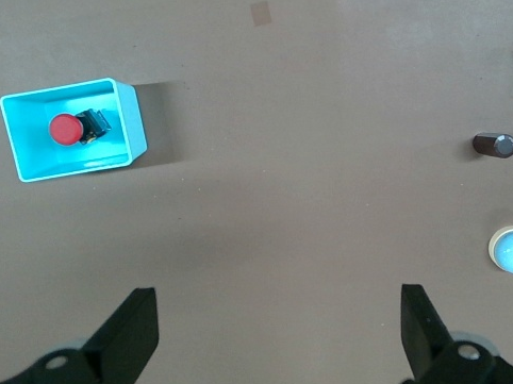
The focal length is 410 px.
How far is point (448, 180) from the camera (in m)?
0.574
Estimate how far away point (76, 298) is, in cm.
59.9
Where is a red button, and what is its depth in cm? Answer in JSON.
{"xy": [66, 129], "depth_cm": 48.9}
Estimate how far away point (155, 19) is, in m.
0.551
